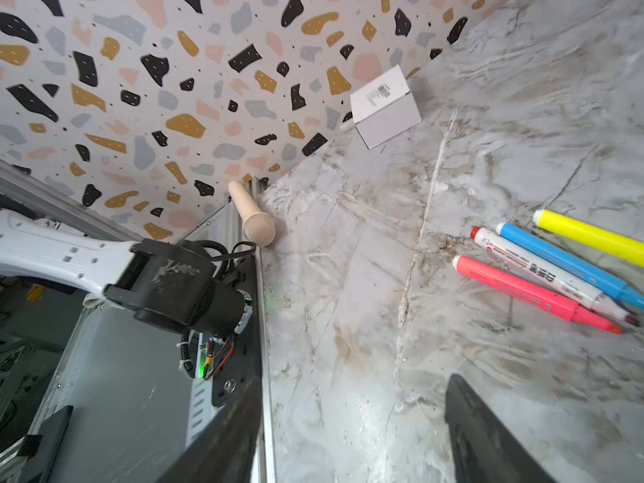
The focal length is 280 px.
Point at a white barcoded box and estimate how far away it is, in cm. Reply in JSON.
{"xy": [386, 114], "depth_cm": 41.1}
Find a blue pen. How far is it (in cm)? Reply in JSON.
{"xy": [594, 275], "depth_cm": 20.8}
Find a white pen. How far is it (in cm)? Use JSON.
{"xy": [566, 284], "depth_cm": 21.2}
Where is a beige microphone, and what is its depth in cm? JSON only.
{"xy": [258, 223], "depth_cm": 43.4}
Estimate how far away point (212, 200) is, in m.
0.618
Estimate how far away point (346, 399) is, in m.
0.266
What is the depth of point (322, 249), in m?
0.388
